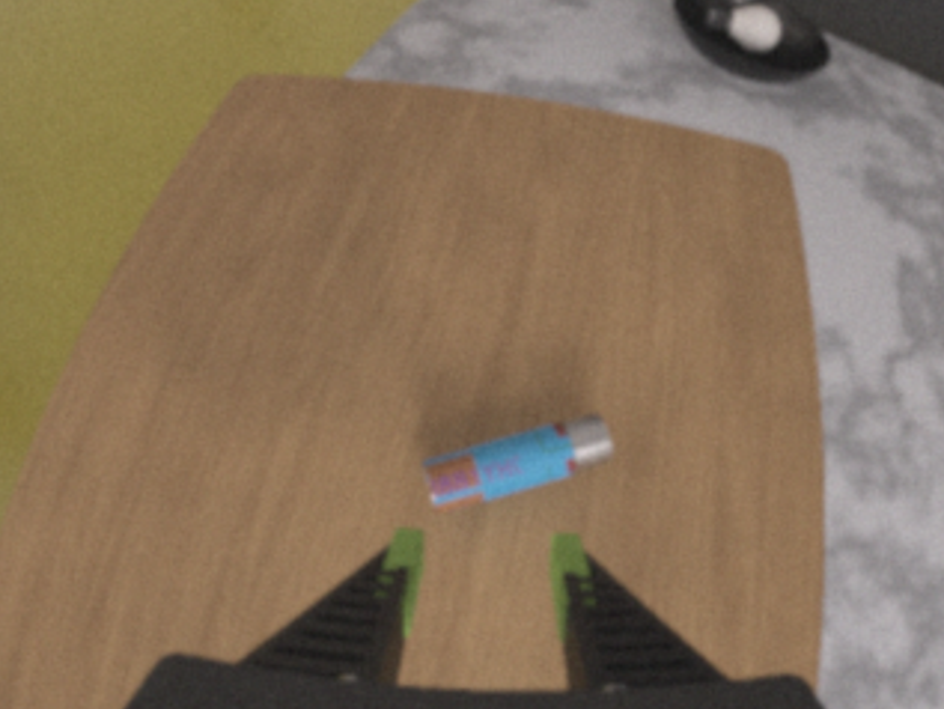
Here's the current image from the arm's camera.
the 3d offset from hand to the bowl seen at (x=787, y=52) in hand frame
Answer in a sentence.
Move 0.224 m to the right, 0.228 m up and 0.289 m forward.
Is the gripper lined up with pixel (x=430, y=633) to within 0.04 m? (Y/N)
N
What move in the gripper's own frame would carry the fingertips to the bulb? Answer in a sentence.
The bulb is 0.180 m to the right, 0.237 m up and 0.267 m forward.
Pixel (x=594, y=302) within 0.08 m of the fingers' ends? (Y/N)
N
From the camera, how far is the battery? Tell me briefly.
The depth is 0.219 m.
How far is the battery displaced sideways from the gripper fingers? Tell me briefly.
Looks like 0.009 m to the right.
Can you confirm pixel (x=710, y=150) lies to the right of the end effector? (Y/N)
Y
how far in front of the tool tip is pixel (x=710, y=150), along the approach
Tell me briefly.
About 0.215 m.
